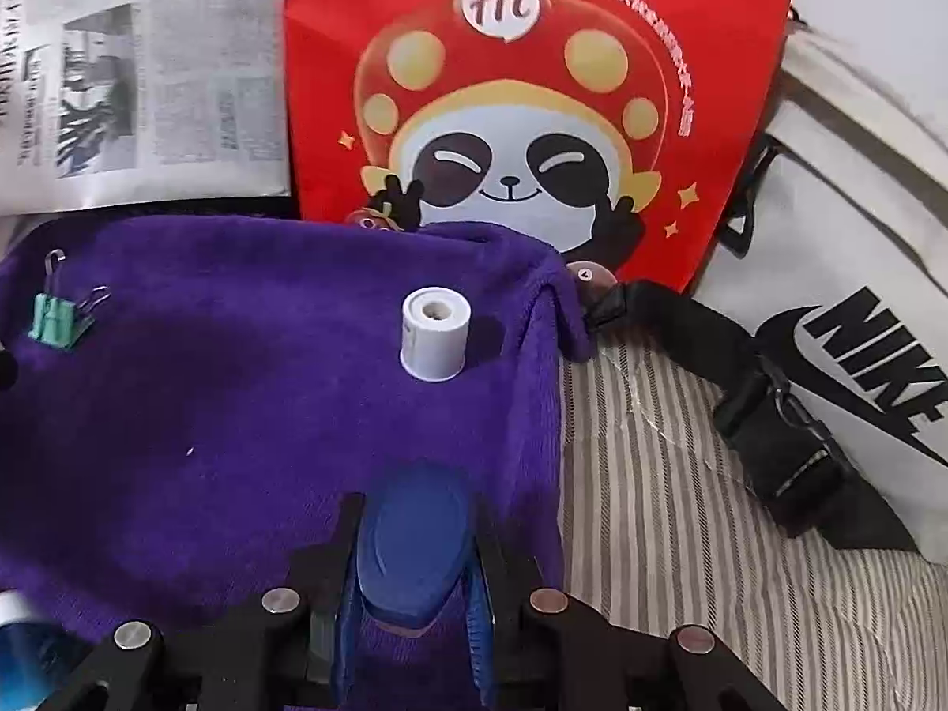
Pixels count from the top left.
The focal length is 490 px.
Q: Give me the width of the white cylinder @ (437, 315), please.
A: It's about 2.7 cm across.
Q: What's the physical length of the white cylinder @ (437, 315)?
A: About 4.2 cm.
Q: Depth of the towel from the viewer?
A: That's 18.1 cm.
